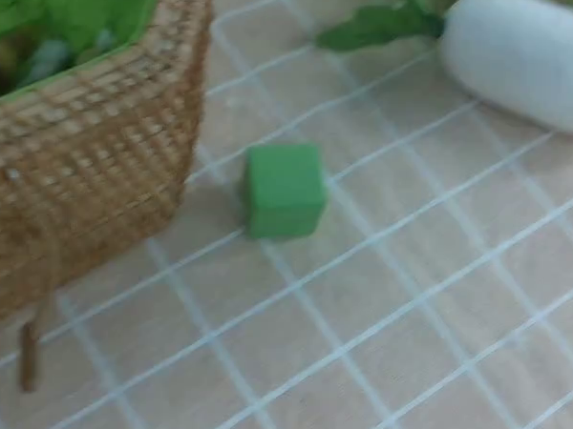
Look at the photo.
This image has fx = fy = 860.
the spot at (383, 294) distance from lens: 43.7 centimeters.
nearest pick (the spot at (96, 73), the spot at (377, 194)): The spot at (96, 73).
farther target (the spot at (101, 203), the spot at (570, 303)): The spot at (570, 303).
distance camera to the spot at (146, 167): 36.8 centimeters.
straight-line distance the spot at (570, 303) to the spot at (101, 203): 24.9 centimeters.
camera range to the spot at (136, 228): 41.0 centimeters.
